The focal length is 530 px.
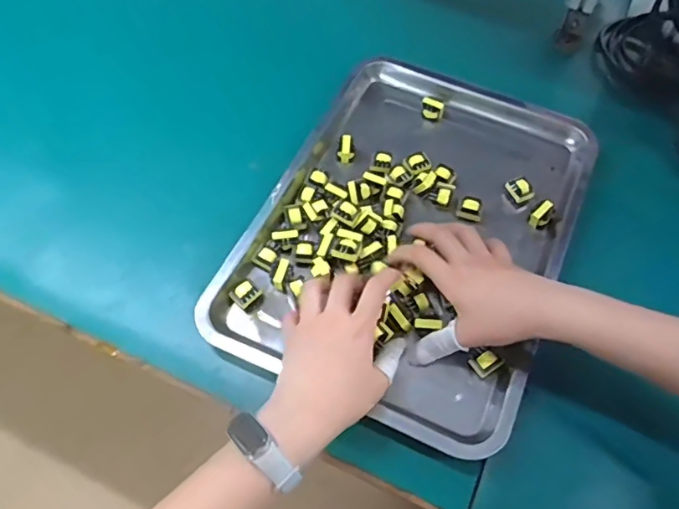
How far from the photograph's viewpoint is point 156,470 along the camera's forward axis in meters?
1.03

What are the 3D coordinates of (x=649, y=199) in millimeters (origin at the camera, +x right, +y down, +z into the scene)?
(341, -60, 565)

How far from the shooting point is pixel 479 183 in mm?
598

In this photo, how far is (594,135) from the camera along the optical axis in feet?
1.90

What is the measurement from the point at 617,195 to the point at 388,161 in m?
0.27

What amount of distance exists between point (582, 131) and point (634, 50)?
174 millimetres

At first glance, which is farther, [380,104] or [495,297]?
[380,104]

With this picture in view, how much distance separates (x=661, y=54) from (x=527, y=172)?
0.23m

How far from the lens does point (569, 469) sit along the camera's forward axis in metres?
0.44

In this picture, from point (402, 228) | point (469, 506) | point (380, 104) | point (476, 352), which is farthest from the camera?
point (380, 104)

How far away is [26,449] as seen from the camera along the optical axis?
115.8 cm

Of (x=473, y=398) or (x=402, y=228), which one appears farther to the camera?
(x=402, y=228)

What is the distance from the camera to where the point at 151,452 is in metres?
1.04

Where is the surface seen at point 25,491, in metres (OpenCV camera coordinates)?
(-0.638, 0.482, 1.114)

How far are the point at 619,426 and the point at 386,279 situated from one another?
0.777 feet

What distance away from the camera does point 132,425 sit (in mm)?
1047

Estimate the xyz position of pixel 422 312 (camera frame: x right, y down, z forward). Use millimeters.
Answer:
(76, 53, 481)

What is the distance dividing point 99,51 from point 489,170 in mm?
659

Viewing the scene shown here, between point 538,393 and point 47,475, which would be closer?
point 538,393

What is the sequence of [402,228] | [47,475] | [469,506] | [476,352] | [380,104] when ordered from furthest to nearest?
1. [47,475]
2. [380,104]
3. [402,228]
4. [476,352]
5. [469,506]

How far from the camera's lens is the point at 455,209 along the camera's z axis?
0.55 metres

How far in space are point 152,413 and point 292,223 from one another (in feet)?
2.24

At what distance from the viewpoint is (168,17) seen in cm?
86.6
